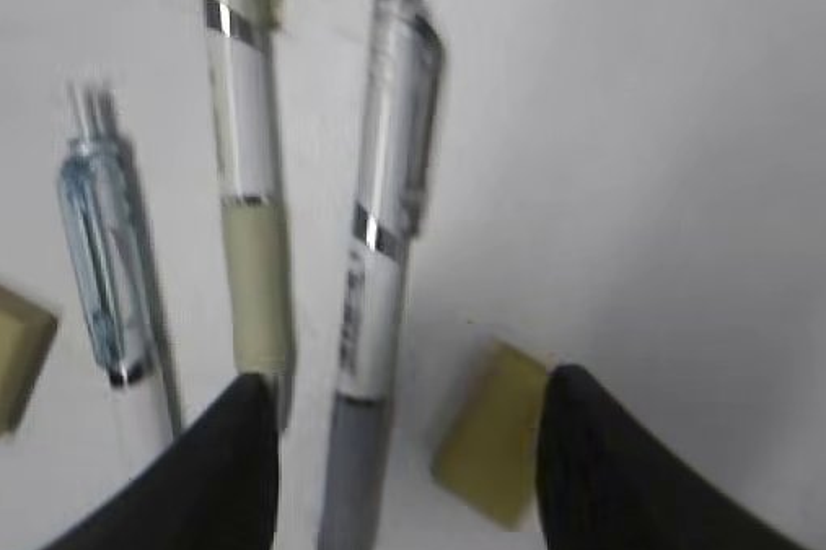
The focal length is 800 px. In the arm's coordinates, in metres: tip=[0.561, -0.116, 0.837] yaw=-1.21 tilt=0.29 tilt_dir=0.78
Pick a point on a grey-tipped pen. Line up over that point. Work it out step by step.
Grey-tipped pen: at (373, 280)
Spot straight below the gripper: (433, 351)
Gap right in the image ≈ -0.013 m
Gap up in the image ≈ 0.014 m
Image right, in the arm's axes = (cos(yaw), sin(yaw)) = (cos(-1.21), sin(-1.21)) = (0.353, -0.936)
Image up, in the arm's axes = (-sin(yaw), cos(yaw)) = (0.936, 0.353)
Move = gap right × image right + gap up × image up = -0.013 × (0.353, -0.936) + 0.014 × (0.936, 0.353) = (0.009, 0.017) m
Goal = tip + move = (0.561, -0.116) + (0.009, 0.017) = (0.570, -0.099) m
Distance to move = √(0.009² + 0.017²) = 0.019 m
Lined up already (within 0.02 m)? 0.019 < 0.02, so yes
